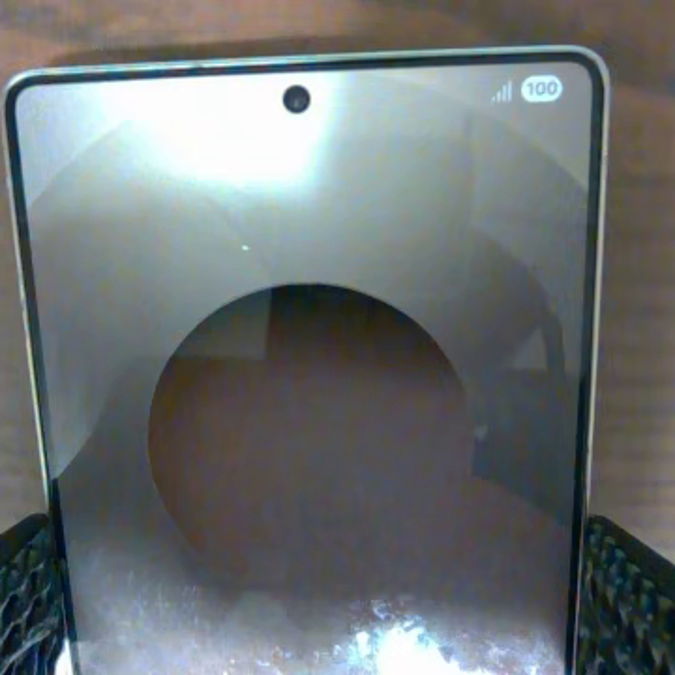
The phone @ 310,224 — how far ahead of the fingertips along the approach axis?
1.0cm.
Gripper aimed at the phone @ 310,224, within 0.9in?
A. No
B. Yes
A
